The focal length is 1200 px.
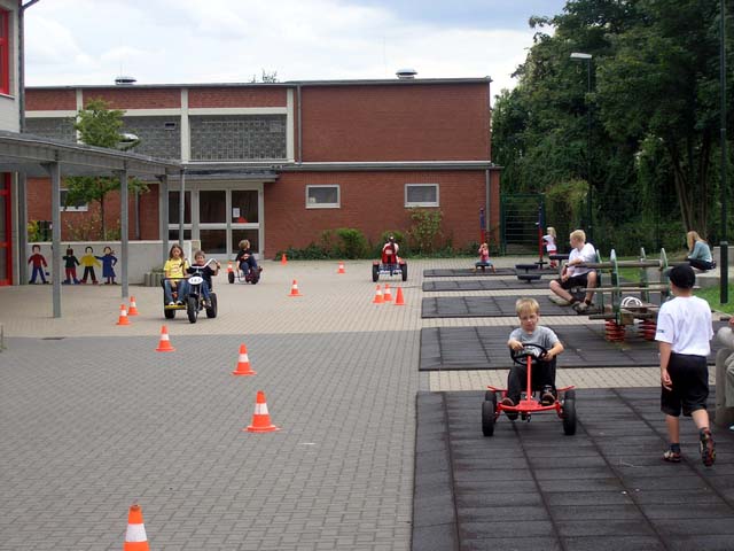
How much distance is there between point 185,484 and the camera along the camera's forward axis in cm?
863

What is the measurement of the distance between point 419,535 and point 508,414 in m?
3.40

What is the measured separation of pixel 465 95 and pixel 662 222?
8.87 metres

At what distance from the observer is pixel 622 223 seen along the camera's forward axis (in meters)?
50.4

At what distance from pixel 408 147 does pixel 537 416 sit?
36.0m

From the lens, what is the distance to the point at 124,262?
89.7 feet

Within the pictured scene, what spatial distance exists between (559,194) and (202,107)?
1418 cm

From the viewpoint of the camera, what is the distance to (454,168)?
149 feet

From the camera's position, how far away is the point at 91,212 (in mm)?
44906

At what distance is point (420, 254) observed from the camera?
44.7 metres

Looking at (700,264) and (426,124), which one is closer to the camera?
(700,264)

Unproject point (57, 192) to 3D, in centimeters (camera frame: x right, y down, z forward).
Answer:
(-599, -161, 2336)

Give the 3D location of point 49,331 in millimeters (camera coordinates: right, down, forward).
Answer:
(-5339, 937, 20281)

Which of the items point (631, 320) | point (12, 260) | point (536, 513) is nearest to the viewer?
point (536, 513)

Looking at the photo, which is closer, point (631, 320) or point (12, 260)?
point (631, 320)

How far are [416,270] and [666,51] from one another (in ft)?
32.7

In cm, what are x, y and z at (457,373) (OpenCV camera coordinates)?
(107, 116, 1427)

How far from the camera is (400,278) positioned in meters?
33.3

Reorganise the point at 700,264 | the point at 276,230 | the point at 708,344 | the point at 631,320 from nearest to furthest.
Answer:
1. the point at 708,344
2. the point at 631,320
3. the point at 700,264
4. the point at 276,230

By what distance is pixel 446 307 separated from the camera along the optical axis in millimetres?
23719

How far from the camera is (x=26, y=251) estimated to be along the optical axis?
31.2m

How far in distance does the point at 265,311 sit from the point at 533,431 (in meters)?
13.9

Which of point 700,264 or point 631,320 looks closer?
point 631,320
